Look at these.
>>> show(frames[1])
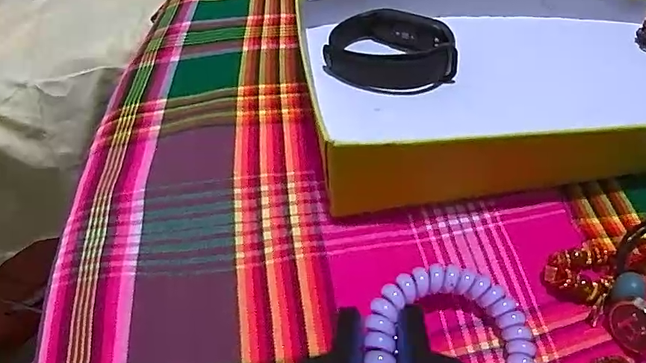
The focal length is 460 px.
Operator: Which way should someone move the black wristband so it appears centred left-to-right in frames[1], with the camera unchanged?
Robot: Left.
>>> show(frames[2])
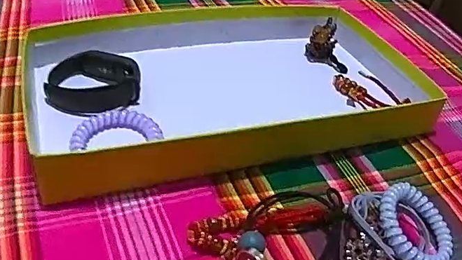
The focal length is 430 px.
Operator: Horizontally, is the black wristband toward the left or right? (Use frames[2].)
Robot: Left.
